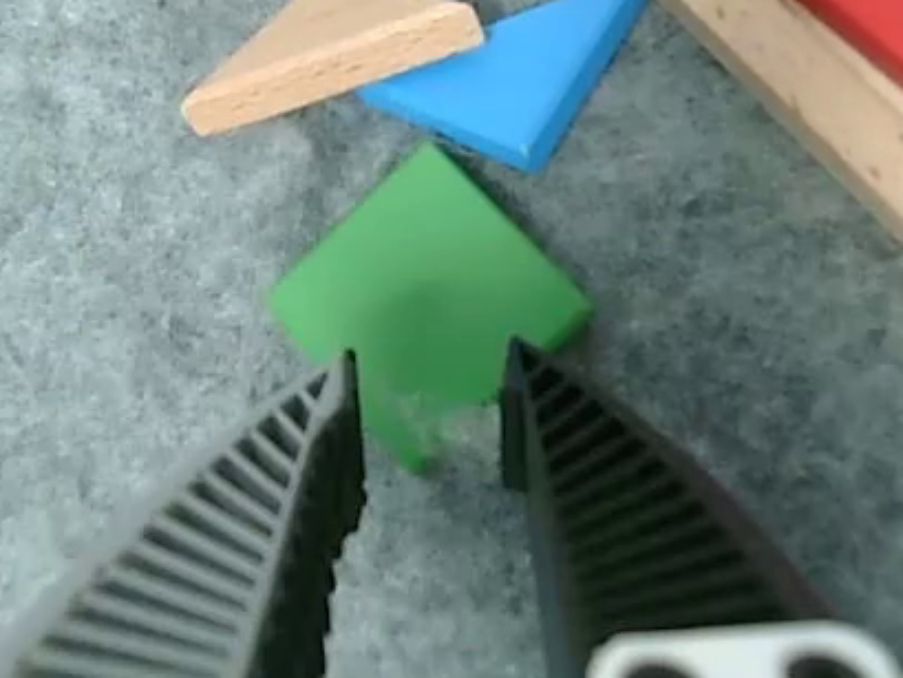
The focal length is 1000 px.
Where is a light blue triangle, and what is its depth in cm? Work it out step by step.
Position in the image: (508, 98)
Opposite edges: (496, 22), (555, 143)
Size in pixels = sqrt((555 - 496)^2 + (143 - 22)^2) = 135 px
Physical size: about 1.9 cm
Depth = focal length * physical size / size in pixels = 1000 * 1.9 / 135 = 14.1 cm
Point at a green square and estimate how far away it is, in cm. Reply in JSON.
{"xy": [425, 281], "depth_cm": 13.6}
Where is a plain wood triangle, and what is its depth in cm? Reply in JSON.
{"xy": [352, 32], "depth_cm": 13.8}
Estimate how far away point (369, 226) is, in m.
0.136
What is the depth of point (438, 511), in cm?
14.2
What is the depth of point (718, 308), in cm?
13.4
